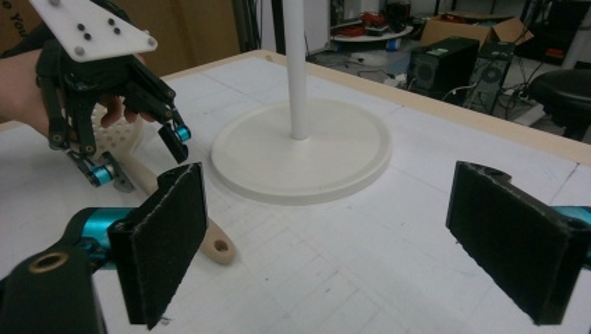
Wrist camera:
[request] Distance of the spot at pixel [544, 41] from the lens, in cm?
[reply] ~229.8 cm
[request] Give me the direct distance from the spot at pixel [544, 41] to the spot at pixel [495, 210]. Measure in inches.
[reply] ~120.3 in
